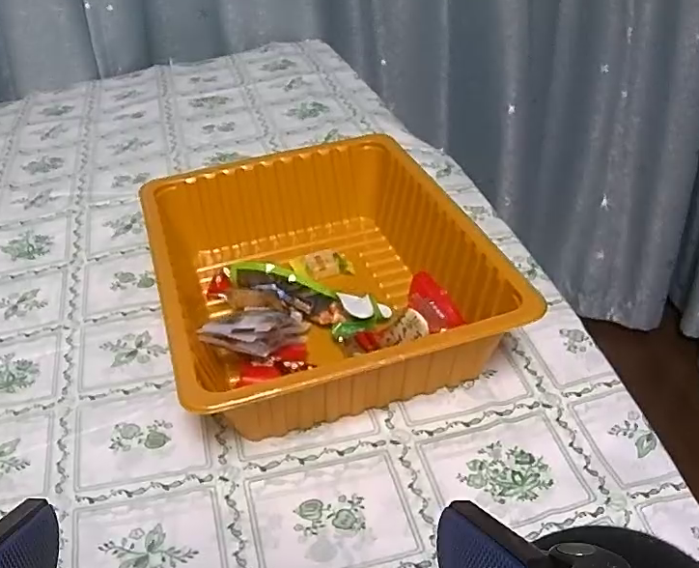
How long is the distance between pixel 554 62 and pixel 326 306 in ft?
3.106

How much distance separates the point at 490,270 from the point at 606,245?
1.178 metres

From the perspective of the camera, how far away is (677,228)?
1.445 m

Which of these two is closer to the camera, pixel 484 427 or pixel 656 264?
pixel 484 427

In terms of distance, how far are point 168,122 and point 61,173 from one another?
0.477 ft

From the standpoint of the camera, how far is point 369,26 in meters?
1.129

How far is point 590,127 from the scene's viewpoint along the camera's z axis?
137.3cm

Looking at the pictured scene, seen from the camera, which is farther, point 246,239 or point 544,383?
point 246,239

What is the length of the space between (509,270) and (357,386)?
11.7 centimetres

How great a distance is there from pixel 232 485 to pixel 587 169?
1.227 m

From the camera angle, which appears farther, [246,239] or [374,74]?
[374,74]

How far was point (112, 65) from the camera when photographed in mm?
992

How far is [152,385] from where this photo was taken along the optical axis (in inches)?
18.13

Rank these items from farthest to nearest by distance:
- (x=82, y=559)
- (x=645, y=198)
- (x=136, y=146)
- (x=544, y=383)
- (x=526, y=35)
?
1. (x=645, y=198)
2. (x=526, y=35)
3. (x=136, y=146)
4. (x=544, y=383)
5. (x=82, y=559)

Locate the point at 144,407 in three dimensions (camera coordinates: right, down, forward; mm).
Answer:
(-130, 78, 444)

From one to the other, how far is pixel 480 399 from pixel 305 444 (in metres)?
0.112

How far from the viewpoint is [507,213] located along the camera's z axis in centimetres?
128.8

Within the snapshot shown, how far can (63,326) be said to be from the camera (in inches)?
20.40

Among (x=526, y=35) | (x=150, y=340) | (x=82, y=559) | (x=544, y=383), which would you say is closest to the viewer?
(x=82, y=559)

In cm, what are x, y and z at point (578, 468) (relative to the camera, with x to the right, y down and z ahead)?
(13.4, 10.2, 39.1)

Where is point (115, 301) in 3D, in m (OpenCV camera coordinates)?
(-0.180, 0.013, 0.537)

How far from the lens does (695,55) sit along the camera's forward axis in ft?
4.008

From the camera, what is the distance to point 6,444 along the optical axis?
0.418 meters
